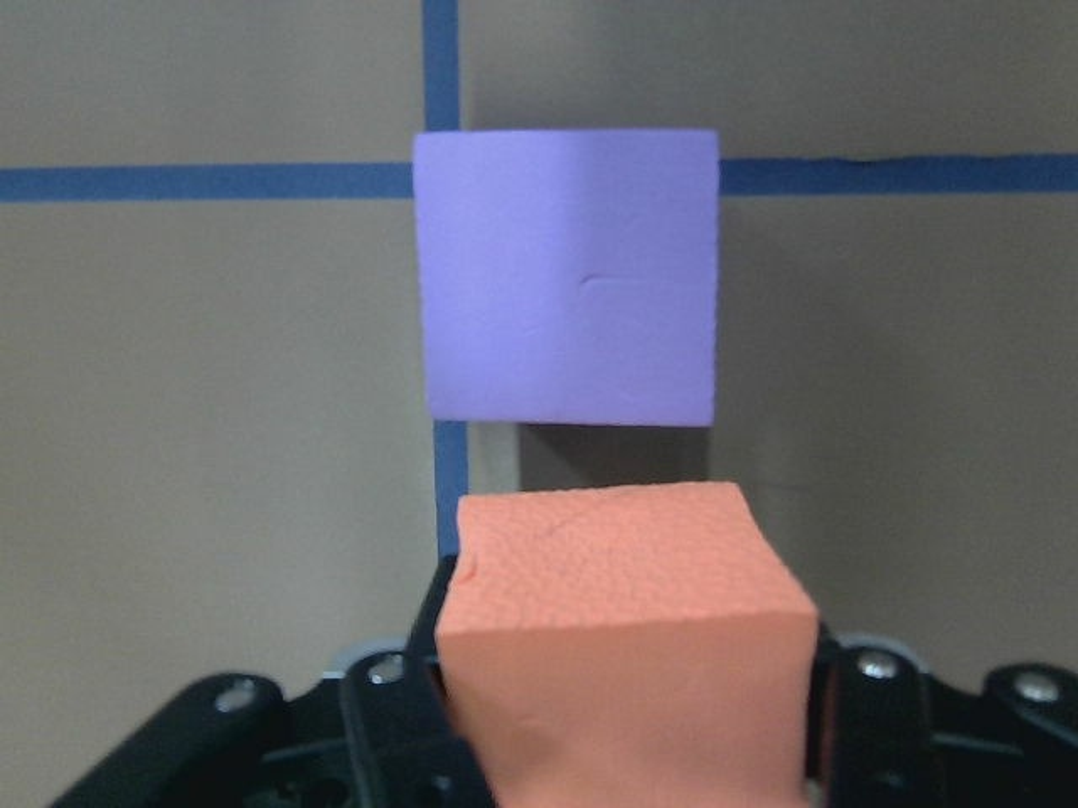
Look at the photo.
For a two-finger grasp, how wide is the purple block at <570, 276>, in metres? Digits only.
0.060
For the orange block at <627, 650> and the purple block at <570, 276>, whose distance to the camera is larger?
purple block
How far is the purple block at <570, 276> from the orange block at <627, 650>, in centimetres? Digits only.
7.7
